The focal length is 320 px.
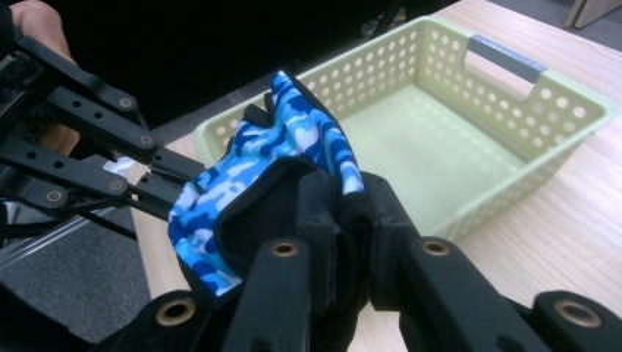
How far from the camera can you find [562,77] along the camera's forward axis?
266 mm

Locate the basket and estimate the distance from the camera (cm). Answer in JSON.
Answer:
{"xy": [470, 138], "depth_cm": 34.4}

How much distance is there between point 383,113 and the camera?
387 millimetres

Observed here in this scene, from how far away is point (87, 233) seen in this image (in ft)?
3.763

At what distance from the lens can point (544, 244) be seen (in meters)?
0.268

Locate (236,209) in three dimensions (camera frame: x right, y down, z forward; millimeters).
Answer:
(-22, 10, 97)

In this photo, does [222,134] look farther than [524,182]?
Yes

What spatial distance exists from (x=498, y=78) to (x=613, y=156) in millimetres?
145

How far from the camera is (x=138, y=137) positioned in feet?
0.511

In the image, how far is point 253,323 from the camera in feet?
0.163

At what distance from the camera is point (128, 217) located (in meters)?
1.155

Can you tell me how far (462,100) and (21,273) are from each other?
4.725 feet

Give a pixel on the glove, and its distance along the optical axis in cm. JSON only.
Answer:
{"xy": [294, 138], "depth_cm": 10.1}

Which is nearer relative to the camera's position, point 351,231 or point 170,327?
point 170,327

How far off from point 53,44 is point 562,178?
405 millimetres

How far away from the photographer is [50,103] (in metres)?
0.137

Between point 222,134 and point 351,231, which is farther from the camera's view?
point 222,134

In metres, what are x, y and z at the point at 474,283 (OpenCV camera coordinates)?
(0.030, 0.020, 0.058)

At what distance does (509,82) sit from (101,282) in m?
1.209
